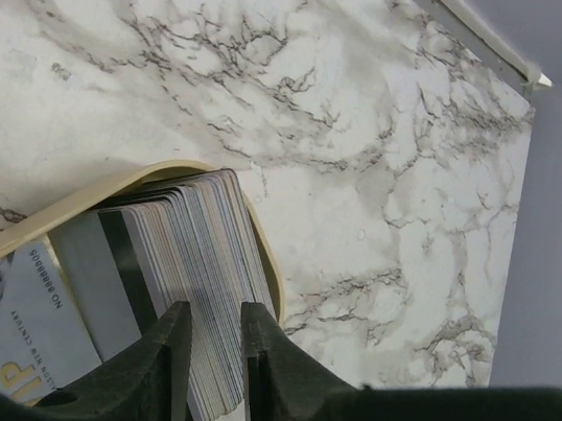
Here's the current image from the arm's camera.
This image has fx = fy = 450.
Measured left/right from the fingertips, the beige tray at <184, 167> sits 1.3 cm to the left.
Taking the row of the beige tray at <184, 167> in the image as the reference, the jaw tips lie below it.
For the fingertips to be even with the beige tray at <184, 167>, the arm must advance 5.2 cm.
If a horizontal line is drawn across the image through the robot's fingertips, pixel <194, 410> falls below it.
